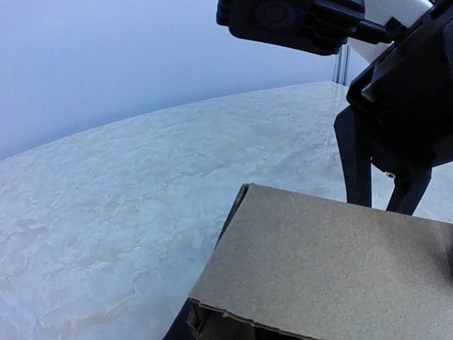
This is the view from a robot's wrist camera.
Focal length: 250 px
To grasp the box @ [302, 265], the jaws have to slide right.
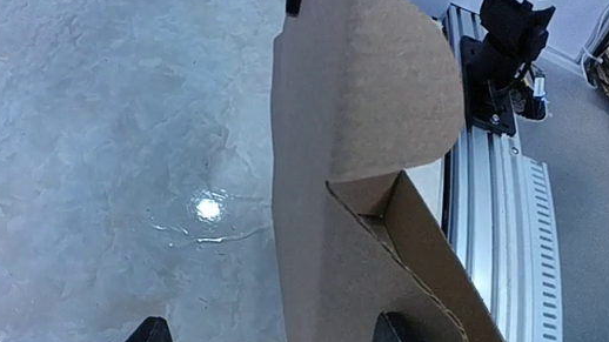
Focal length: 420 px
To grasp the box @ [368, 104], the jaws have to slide right.
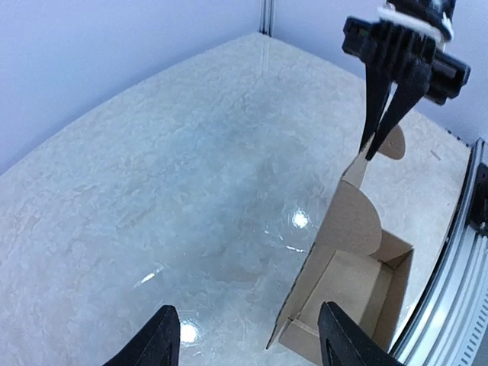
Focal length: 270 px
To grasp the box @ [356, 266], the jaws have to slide right.
